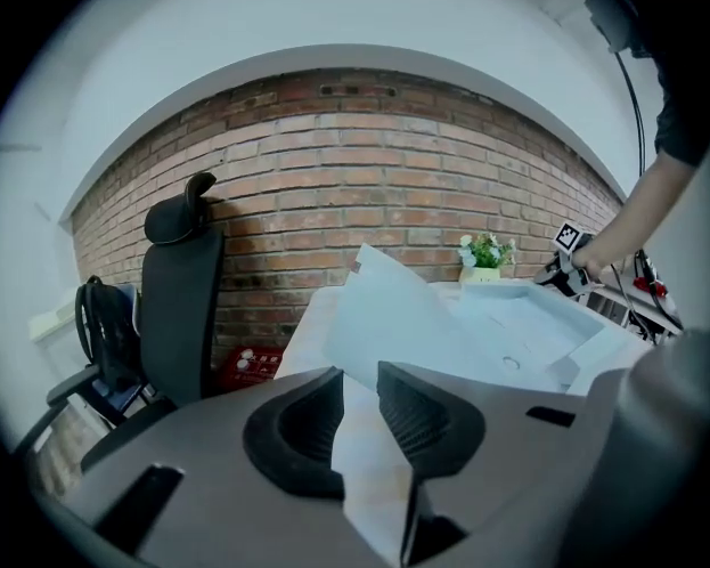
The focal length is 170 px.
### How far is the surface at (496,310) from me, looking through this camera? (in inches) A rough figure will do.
13

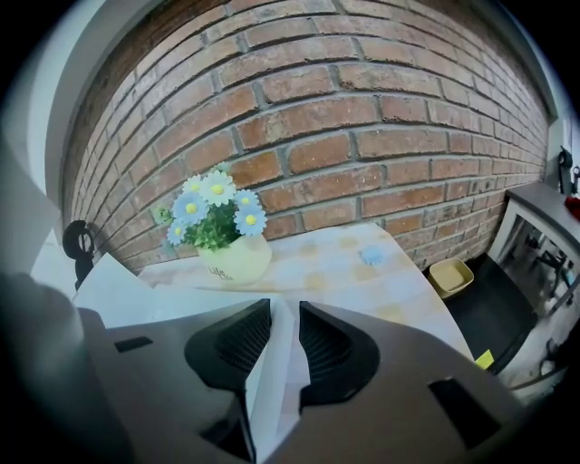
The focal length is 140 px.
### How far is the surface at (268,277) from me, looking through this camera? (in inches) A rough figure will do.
9

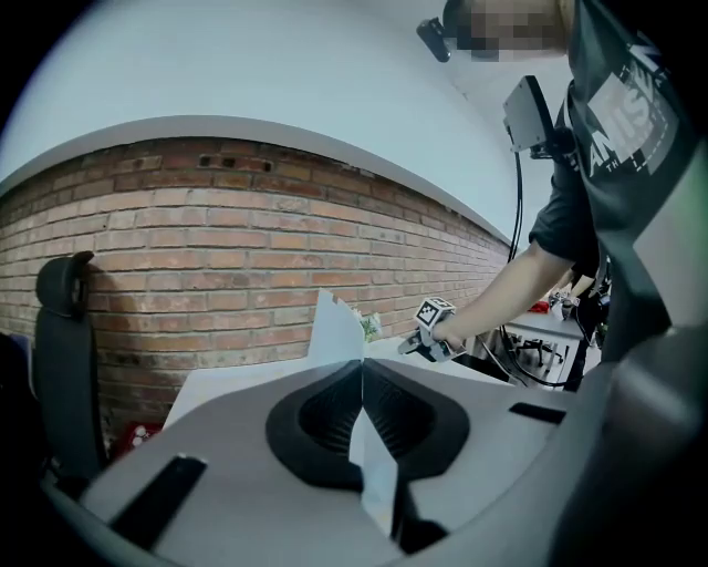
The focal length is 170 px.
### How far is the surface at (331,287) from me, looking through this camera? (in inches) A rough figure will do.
22

